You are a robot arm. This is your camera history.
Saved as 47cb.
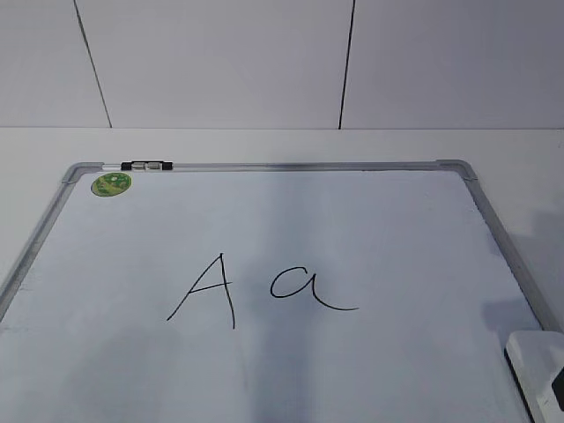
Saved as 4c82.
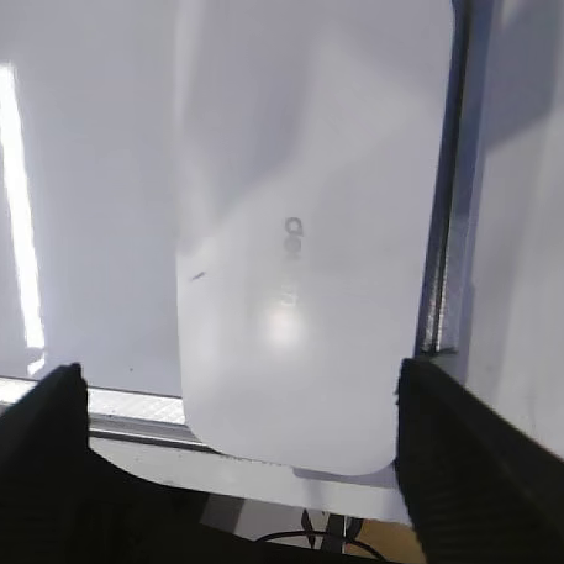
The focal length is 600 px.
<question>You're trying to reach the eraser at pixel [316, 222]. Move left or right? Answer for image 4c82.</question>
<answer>right</answer>
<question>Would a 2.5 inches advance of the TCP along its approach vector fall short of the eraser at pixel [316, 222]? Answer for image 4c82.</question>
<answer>nope</answer>
